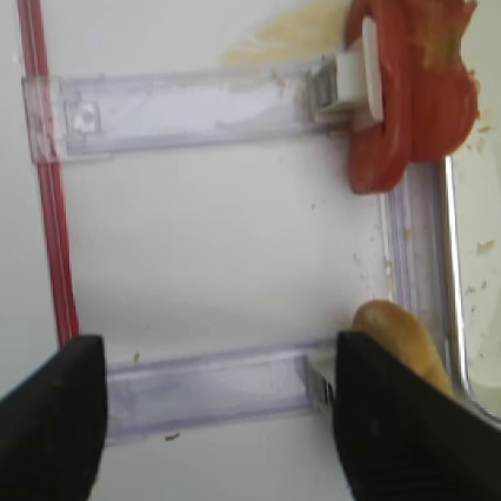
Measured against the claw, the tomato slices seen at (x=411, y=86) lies right.
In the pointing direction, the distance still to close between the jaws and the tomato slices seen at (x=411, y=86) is 6 in.
